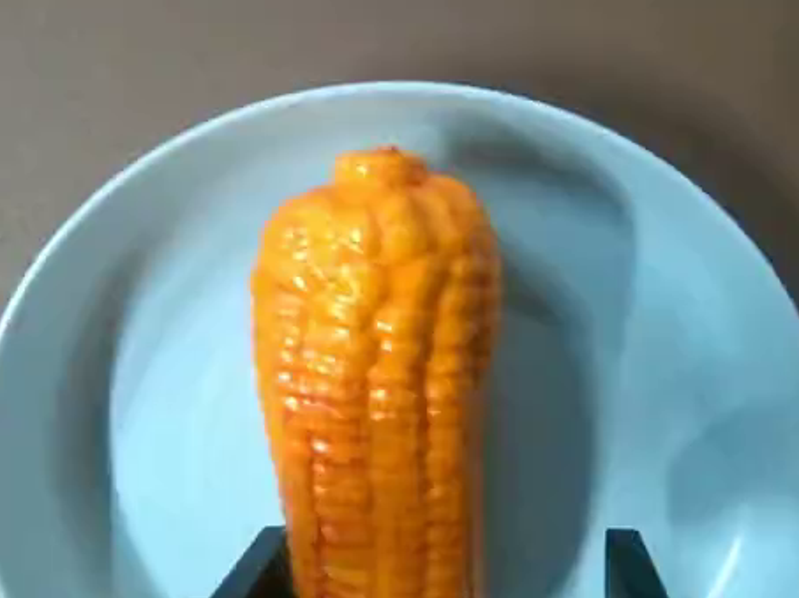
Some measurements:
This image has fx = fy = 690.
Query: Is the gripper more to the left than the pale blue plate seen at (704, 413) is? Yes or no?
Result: yes
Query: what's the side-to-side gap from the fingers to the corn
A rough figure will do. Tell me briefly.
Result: Something like 1 cm to the left.
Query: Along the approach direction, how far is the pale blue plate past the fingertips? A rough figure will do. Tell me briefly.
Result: Roughly 1 cm ahead of the tips.
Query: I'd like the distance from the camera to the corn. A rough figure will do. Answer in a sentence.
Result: It's 11 cm away.
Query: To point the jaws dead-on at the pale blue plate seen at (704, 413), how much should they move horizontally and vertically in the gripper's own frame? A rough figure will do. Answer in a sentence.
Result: It's 6 cm to the right and 3 cm up.
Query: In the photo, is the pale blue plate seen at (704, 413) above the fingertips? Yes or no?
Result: Yes.
